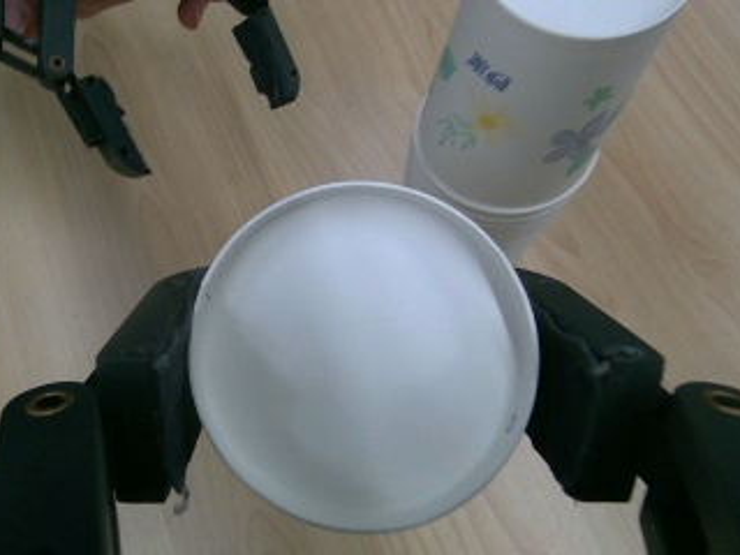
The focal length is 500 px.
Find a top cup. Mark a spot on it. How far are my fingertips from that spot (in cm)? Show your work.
Where the fingertips would meet: pixel (353, 306), depth ≈ 11.2 cm
Top cup: pixel (544, 61), depth ≈ 13.5 cm
Ahead = object depth − fingertip depth = 13.5 − 11.2 = 2.3 cm
Right of the fingertips ≈ 5.4 cm
Down from the fingertips ≈ -6.5 cm
Distance = √(ahead² + right² + down²) = √(2.3² + 5.4² + (-6.5)²) = 8.8 cm
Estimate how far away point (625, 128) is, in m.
0.310
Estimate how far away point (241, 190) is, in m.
0.323
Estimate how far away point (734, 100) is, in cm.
30.7
